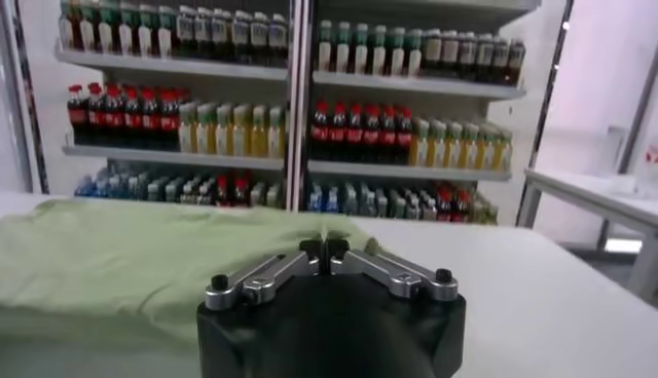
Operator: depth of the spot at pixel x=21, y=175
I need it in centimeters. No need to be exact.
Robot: 206cm
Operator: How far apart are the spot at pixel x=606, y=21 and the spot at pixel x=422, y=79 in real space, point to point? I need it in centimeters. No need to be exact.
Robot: 131cm
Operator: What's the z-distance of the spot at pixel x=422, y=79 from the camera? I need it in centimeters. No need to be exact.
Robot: 140cm
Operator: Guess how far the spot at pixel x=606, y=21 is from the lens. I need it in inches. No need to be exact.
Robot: 73in
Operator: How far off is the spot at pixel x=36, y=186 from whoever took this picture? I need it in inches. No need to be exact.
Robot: 82in
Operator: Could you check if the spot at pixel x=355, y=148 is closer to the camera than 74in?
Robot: yes
